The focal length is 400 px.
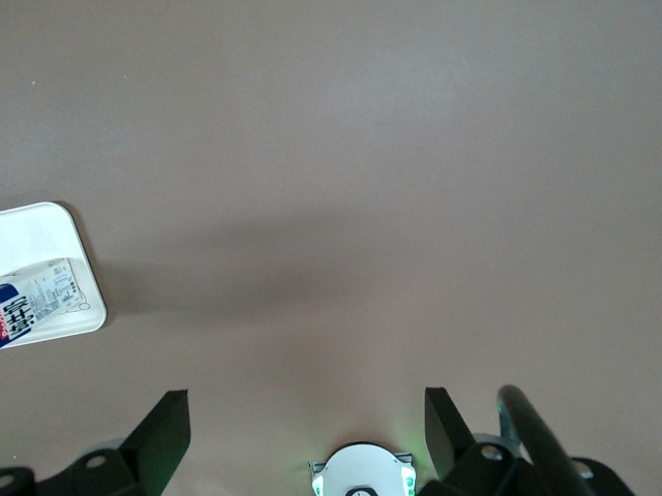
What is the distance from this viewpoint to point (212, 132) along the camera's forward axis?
0.583 meters

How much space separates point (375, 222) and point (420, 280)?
0.118m

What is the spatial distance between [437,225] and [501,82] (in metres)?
0.220

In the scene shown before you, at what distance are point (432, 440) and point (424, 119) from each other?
0.512 meters

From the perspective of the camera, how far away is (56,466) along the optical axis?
0.744m

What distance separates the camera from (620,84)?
55.2 cm

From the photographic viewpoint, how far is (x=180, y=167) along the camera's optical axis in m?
0.597

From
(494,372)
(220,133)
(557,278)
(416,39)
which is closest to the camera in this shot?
(416,39)

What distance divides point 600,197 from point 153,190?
0.673 meters

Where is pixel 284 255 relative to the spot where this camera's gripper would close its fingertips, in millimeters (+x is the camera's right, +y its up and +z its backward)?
(-65, 50, -465)

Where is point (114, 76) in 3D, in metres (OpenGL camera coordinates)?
(-0.313, 0.247, -0.567)

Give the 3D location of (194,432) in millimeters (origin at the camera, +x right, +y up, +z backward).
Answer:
(-251, -331, -719)

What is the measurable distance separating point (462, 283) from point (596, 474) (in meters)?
0.559

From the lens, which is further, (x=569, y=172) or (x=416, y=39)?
(x=569, y=172)

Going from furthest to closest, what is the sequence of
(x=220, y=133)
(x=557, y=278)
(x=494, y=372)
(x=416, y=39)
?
1. (x=494, y=372)
2. (x=557, y=278)
3. (x=220, y=133)
4. (x=416, y=39)

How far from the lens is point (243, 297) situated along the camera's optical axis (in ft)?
2.126

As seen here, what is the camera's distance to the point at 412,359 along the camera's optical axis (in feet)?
2.199

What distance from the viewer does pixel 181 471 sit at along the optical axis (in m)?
0.743

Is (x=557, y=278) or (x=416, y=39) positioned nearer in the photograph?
(x=416, y=39)

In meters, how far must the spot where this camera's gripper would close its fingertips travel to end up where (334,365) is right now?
0.531

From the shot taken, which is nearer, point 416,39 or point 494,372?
point 416,39

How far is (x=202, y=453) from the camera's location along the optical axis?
0.731 m

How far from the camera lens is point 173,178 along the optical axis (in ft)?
1.973

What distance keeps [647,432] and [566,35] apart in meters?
0.674

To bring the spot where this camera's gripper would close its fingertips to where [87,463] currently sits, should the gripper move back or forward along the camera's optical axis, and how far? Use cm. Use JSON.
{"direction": "back", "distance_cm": 6.2}

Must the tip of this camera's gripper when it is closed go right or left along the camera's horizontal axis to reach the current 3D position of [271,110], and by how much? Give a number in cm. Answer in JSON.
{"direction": "left", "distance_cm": 7.8}

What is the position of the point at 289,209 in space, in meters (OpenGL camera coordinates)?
(-0.068, 0.061, -0.610)
